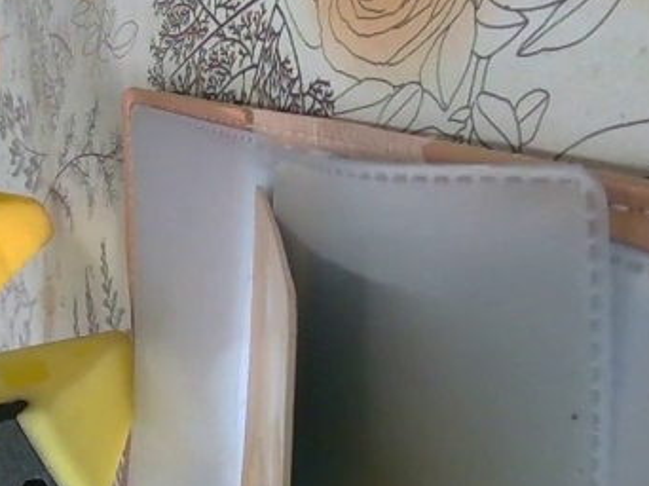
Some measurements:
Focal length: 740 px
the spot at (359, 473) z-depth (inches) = 3.9
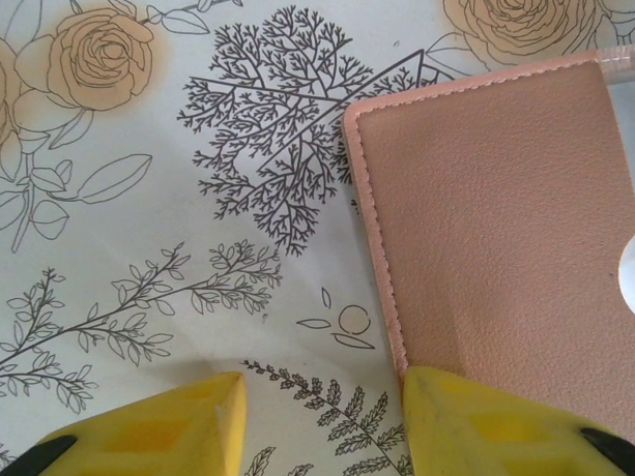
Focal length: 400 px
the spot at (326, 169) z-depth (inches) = 3.9
